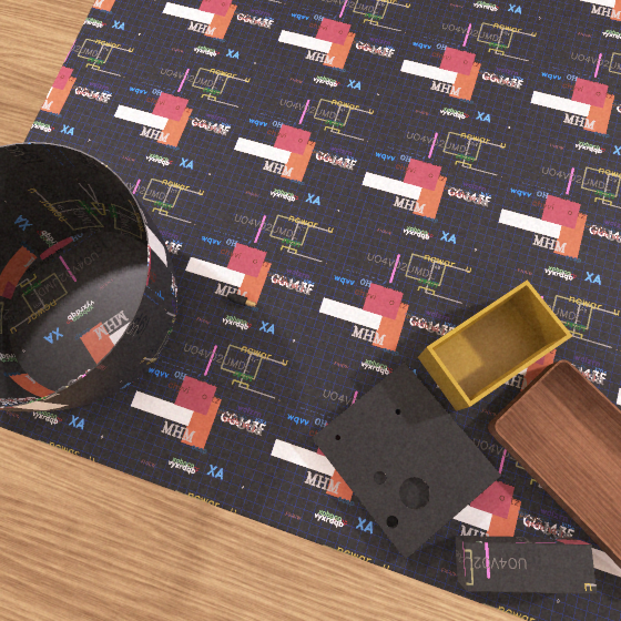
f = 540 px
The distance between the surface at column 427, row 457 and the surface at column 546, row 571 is 5 inches.
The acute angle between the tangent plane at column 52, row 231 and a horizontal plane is 70°.
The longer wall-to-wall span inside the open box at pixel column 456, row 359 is 4 inches.
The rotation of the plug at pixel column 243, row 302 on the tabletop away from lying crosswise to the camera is 20°.
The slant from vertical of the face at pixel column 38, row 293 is 90°.
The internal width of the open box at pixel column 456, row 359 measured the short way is 2 inches.
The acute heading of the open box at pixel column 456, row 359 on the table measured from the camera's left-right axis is 33°.
